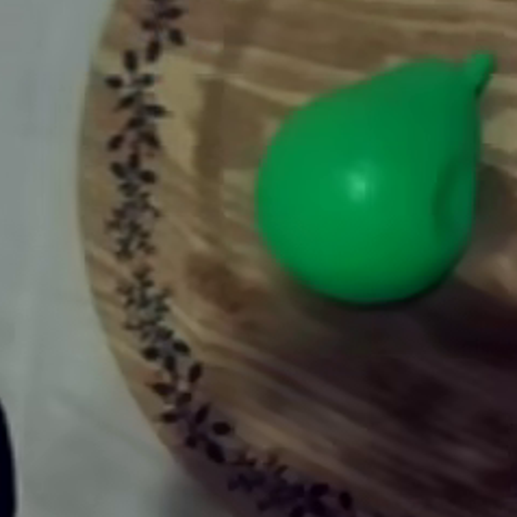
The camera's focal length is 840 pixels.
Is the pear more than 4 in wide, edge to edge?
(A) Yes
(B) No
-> B
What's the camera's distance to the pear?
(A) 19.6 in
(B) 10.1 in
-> B
